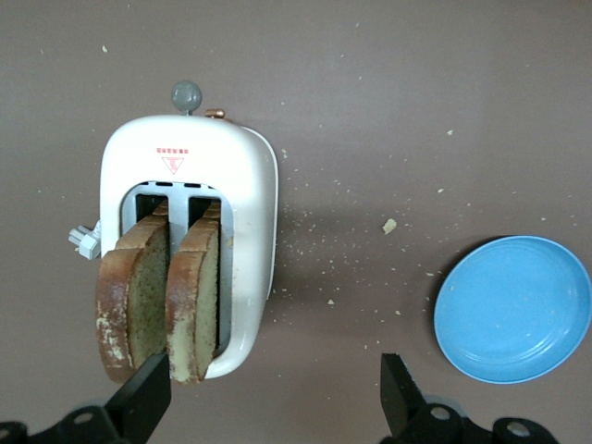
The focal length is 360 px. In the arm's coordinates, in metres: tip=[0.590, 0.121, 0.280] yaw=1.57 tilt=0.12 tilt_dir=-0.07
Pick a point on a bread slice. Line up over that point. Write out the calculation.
Bread slice: pixel (191, 286)
Going straight down, the gripper lands at: (292, 227)
Offset right in the picture ≈ -0.055 m
Offset up in the picture ≈ 0.015 m (measured in the arm's xy plane; from this camera angle, the point appears below the landing spot)
Picture right, in the arm's axes = (cos(yaw), sin(yaw)) = (cos(1.57), sin(1.57)) = (0.001, 1.000)
Picture up, in the arm's axes = (-sin(yaw), cos(yaw)) = (-1.000, 0.001)
Move = offset right × picture right + offset up × picture up = -0.055 × (0.001, 1.000) + 0.015 × (-1.000, 0.001) = (-0.015, -0.055) m
Target = tip + move = (0.590, 0.121) + (-0.015, -0.055) = (0.575, 0.066) m
Distance to move = √((-0.015)² + (-0.055)²) = 0.057 m
Lined up before the move (within 0.02 m)? 0.057 ≥ 0.02, so no
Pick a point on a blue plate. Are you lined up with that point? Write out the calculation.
Blue plate: pixel (512, 314)
Going straight down, the gripper lands at: (292, 227)
Offset right in the picture ≈ 0.286 m
Offset up in the picture ≈ -0.121 m
Picture right, in the arm's axes = (cos(yaw), sin(yaw)) = (cos(1.57), sin(1.57)) = (0.001, 1.000)
Picture up, in the arm's axes = (-sin(yaw), cos(yaw)) = (-1.000, 0.001)
Move = offset right × picture right + offset up × picture up = 0.286 × (0.001, 1.000) + (-0.121) × (-1.000, 0.001) = (0.121, 0.286) m
Target = tip + move = (0.590, 0.121) + (0.121, 0.286) = (0.711, 0.407) m
Distance to move = √(0.121² + 0.286²) = 0.311 m
Lined up (within 0.02 m)? 0.311 ≥ 0.02, so no
